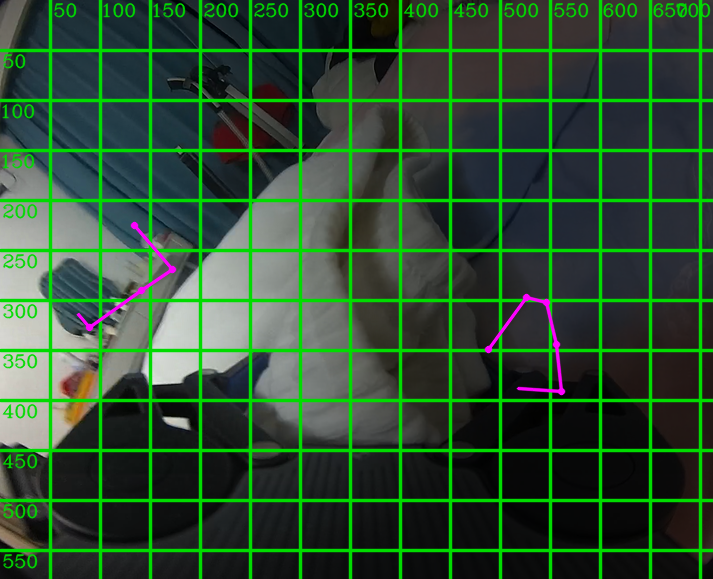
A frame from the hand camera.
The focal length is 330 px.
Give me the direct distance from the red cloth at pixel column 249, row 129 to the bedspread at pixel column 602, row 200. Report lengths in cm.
138.5 cm
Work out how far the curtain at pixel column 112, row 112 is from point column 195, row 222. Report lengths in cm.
83.0 cm
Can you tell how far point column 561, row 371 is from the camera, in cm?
11.1 cm
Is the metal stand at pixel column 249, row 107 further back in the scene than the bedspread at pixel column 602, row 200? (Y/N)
Y
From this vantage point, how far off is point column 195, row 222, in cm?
171.9 cm
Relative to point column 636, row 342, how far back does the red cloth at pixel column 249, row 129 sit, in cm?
114.6 cm
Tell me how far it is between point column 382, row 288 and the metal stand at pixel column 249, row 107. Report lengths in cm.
126.7 cm
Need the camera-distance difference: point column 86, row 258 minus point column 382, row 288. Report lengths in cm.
135.0 cm
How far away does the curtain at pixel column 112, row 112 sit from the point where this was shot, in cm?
119.6 cm
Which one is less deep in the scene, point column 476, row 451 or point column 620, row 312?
point column 476, row 451
